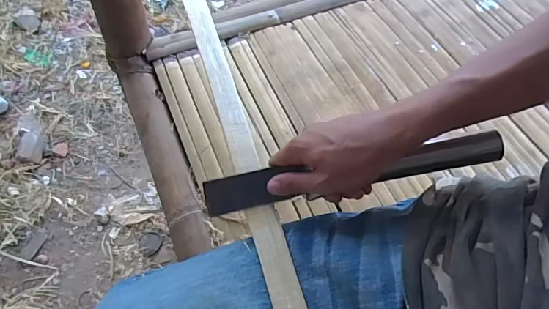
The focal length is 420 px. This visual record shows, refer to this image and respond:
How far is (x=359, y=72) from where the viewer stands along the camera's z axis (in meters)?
0.616

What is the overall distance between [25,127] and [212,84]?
3.704 feet

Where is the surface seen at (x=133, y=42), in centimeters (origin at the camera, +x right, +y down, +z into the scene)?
(-21.1, -16.6, 61.9)

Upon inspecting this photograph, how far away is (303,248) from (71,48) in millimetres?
1481

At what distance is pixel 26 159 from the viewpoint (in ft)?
4.195

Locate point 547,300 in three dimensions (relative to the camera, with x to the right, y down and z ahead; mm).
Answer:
(181, 97, 274)

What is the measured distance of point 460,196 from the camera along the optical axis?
0.367 metres

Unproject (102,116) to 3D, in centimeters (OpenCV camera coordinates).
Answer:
(-57.4, -12.6, 138.3)

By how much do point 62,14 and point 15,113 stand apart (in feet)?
1.569

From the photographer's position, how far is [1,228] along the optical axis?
117.2cm

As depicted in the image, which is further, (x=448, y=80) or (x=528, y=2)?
(x=528, y=2)

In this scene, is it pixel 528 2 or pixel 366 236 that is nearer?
pixel 366 236

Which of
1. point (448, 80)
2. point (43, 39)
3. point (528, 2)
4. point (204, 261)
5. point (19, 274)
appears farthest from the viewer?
point (43, 39)

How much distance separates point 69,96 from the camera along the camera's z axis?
56.37 inches

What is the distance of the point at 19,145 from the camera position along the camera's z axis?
4.282ft

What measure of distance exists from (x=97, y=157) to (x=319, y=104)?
0.960 meters

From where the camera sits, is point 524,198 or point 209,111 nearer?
point 524,198

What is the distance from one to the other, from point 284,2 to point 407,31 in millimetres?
208

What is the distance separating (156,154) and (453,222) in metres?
0.387

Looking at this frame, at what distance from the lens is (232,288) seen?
357 millimetres

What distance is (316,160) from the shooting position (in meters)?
0.352

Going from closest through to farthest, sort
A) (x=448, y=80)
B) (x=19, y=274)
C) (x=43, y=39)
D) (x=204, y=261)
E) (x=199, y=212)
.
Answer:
(x=448, y=80), (x=204, y=261), (x=199, y=212), (x=19, y=274), (x=43, y=39)

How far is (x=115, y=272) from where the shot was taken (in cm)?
111.8
